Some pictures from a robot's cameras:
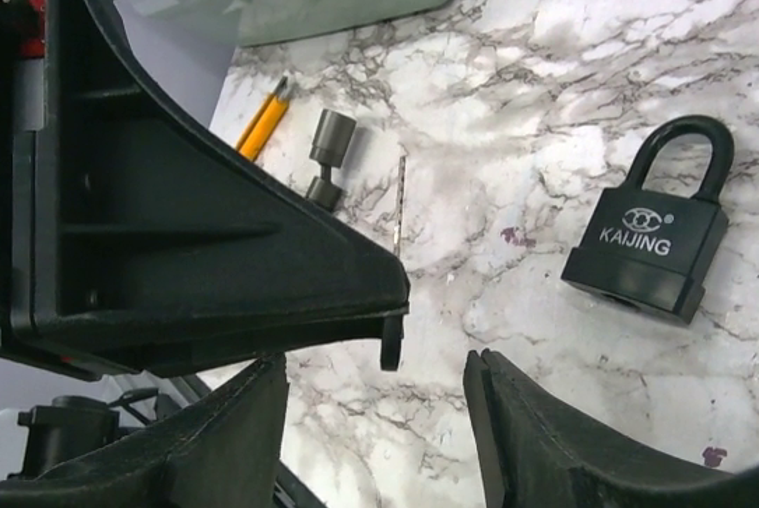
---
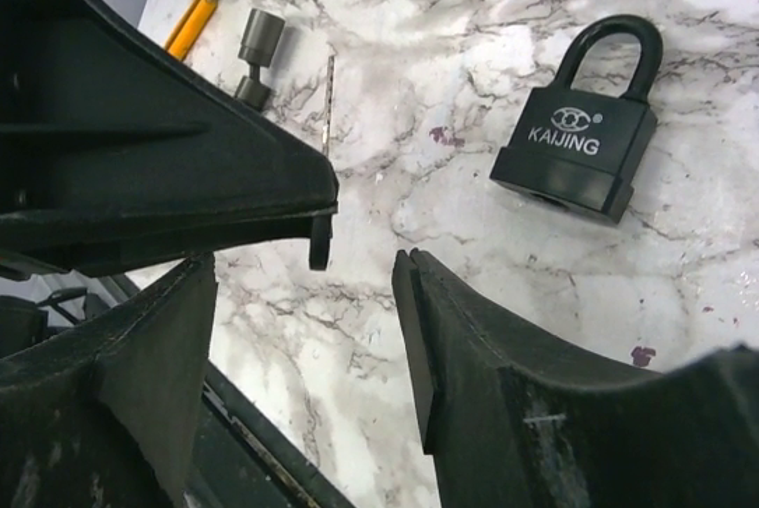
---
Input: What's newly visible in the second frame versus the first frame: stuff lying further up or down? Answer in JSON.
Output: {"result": "down"}
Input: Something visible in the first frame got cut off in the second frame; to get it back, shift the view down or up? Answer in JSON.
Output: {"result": "up"}
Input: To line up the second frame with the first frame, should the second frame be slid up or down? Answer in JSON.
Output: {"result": "down"}
